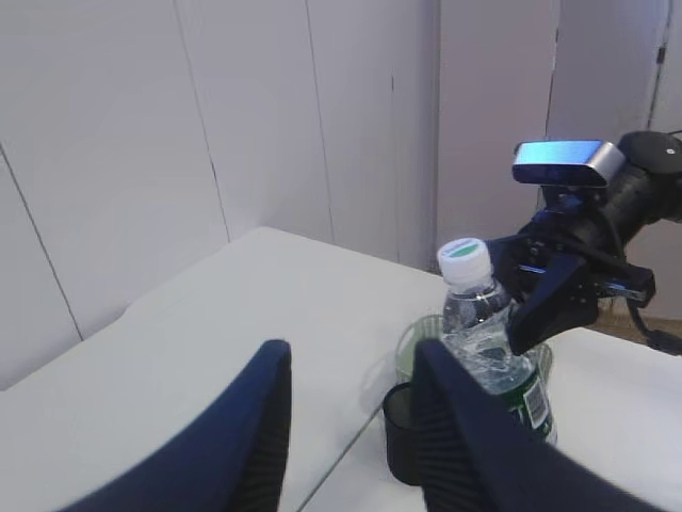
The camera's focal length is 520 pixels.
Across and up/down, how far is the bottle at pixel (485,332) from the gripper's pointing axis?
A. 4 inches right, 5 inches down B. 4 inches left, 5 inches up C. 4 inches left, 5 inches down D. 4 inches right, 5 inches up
A
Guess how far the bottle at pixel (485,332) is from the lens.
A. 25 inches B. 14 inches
B
